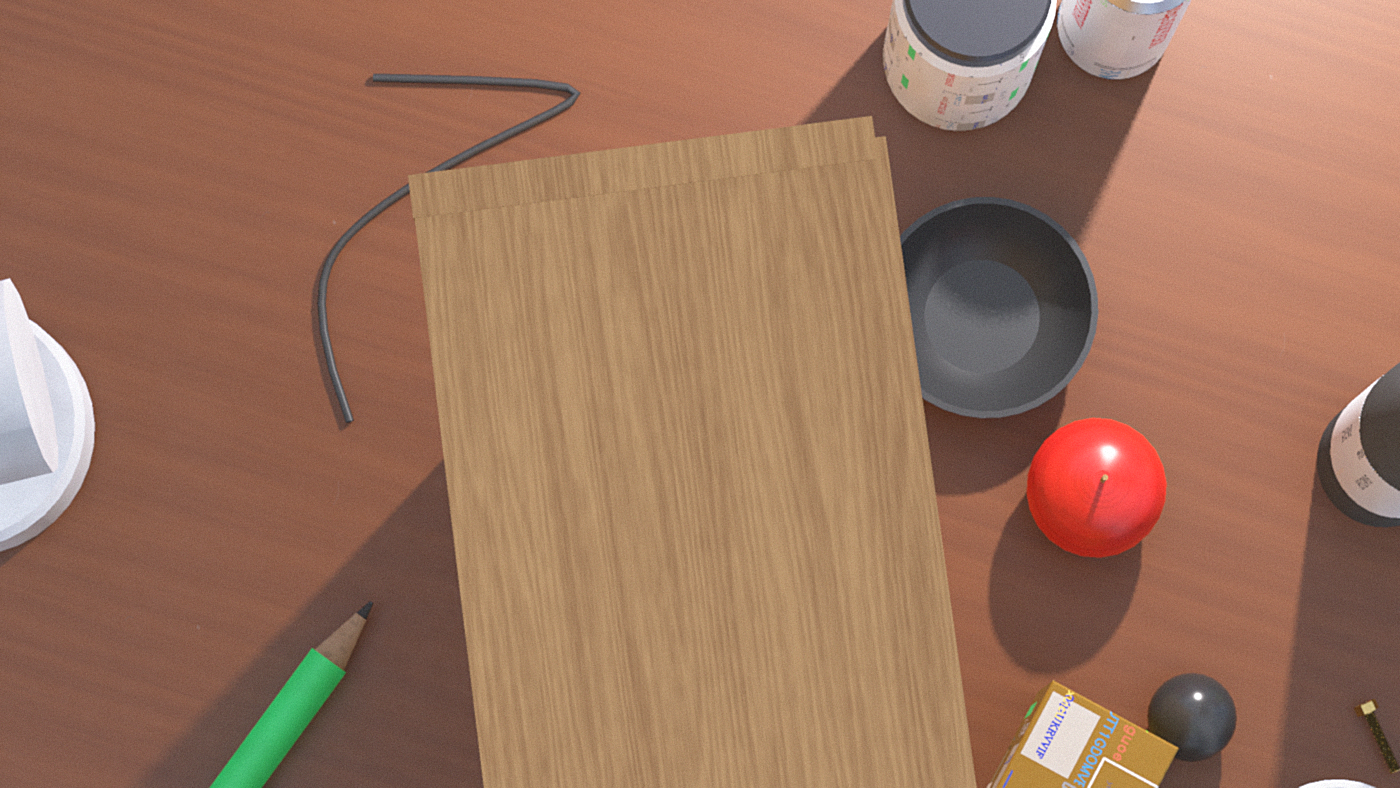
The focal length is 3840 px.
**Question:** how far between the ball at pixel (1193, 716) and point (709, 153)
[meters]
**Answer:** 0.55

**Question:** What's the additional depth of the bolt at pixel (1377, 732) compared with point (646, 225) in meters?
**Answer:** 0.50

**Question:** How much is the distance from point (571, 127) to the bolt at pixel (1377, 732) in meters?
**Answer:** 0.46

